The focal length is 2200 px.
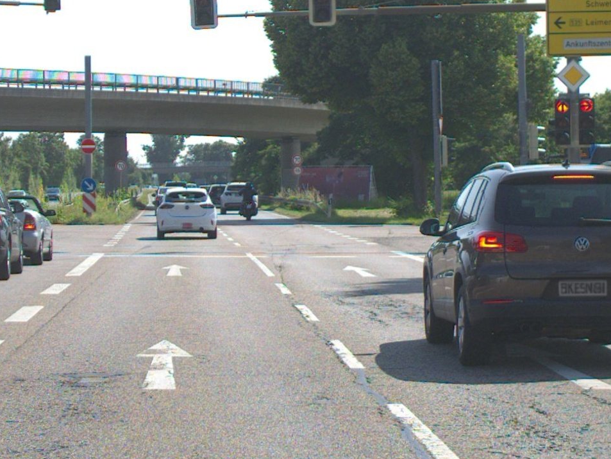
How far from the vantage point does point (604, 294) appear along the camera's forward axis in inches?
675

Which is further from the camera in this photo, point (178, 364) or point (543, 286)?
point (178, 364)

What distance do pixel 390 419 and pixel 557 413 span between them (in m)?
1.31

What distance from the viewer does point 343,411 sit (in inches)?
574

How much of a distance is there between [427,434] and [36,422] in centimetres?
251

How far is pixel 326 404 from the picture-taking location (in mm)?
15019

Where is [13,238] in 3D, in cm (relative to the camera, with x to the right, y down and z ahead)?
(-454, 14, 3395)

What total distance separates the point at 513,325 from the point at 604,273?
0.81 metres

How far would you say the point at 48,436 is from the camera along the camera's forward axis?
13031mm

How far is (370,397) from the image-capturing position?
1550 cm

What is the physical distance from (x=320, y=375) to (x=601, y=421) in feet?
11.7

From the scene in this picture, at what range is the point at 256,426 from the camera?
13.6 meters

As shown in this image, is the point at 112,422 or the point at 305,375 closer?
the point at 112,422

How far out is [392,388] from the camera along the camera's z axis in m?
16.3

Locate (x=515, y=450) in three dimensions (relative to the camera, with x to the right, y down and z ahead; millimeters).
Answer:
(1199, 1250, 12583)

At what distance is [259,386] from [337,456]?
426cm

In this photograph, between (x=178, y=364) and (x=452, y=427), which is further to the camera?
(x=178, y=364)

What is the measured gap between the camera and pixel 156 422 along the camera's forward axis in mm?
13770

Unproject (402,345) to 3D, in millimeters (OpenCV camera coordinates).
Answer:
(892, 1063, 20334)

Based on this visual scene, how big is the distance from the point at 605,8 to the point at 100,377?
125ft

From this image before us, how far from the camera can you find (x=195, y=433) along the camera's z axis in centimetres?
1315

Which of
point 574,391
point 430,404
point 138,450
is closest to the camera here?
point 138,450

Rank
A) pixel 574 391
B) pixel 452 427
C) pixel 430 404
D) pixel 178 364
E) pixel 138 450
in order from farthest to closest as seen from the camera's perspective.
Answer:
pixel 178 364 > pixel 574 391 > pixel 430 404 > pixel 452 427 > pixel 138 450
